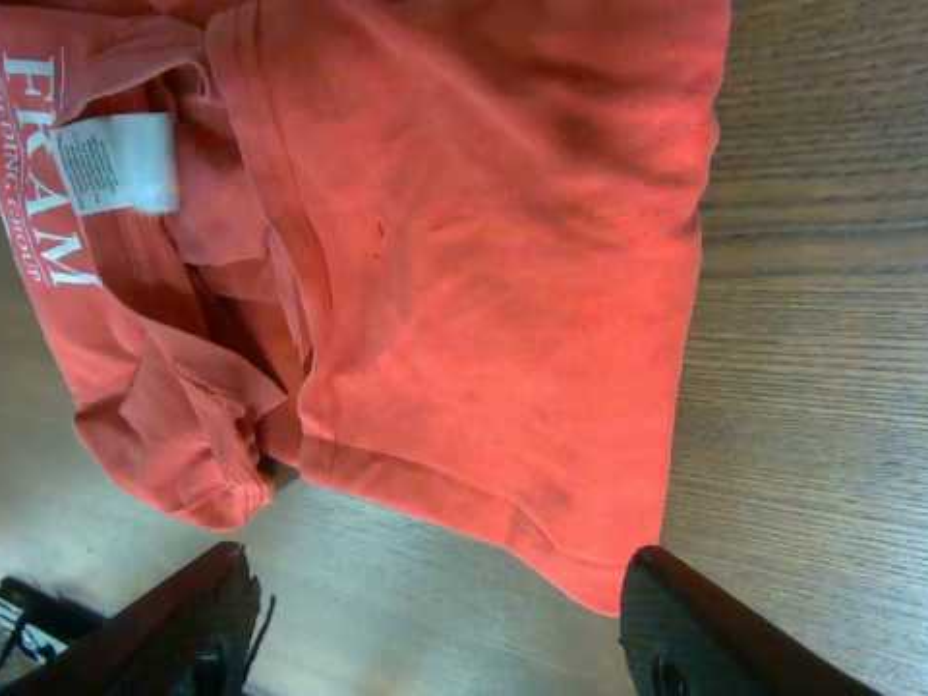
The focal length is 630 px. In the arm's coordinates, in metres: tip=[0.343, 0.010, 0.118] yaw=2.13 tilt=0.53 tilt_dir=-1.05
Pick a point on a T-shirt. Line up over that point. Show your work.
T-shirt: at (393, 316)
Spot straight below the gripper: (614, 355)
Offset right in the image ≈ -0.078 m
Offset up in the image ≈ -0.006 m (measured parallel to the ground, though from here the point appears above the landing spot)
Image right, in the arm's axes = (cos(yaw), sin(yaw)) = (cos(2.13), sin(2.13)) = (-0.531, 0.848)
Image up, in the arm's axes = (-sin(yaw), cos(yaw)) = (-0.848, -0.531)
Move = offset right × image right + offset up × image up = -0.078 × (-0.531, 0.848) + (-0.006) × (-0.848, -0.531) = (0.047, -0.063) m
Goal = tip + move = (0.343, 0.010) + (0.047, -0.063) = (0.390, -0.053) m
Length of the move = √(0.047² + (-0.063)²) = 0.079 m
Lined up to begin with (within 0.02 m)? 0.079 ≥ 0.02, so no
